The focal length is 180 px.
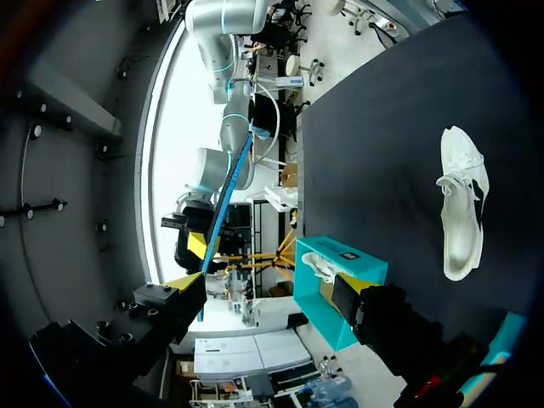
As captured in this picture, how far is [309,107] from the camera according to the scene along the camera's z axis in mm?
828

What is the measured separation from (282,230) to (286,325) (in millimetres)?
1872

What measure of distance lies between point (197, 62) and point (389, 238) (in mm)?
4184

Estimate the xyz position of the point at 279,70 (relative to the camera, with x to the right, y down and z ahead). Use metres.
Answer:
(0.177, -2.756, 2.802)

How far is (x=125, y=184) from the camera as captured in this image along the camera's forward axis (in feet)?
7.39

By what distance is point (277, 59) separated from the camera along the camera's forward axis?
2.71 meters

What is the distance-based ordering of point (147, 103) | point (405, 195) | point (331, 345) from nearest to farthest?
point (405, 195)
point (331, 345)
point (147, 103)

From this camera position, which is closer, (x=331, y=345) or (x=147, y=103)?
(x=331, y=345)

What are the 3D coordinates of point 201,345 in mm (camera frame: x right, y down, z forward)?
(-1201, 2406, 2300)

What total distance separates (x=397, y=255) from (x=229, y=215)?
2530mm

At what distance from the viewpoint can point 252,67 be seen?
2.43 metres

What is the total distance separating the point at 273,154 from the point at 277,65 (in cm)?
192.6

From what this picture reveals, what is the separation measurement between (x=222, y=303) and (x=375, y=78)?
3914mm

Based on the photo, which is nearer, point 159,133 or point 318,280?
point 318,280

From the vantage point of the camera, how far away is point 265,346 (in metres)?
2.45

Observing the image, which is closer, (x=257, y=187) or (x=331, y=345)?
(x=331, y=345)

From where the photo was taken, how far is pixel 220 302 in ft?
10.54

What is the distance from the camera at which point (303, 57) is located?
2243 millimetres

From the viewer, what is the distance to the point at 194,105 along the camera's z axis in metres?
2.71

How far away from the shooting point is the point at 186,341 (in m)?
2.48

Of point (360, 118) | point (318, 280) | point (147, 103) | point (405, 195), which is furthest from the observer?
point (147, 103)

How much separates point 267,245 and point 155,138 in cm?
293.5

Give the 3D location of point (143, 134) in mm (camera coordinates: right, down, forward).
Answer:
(-2104, -1220, 2241)
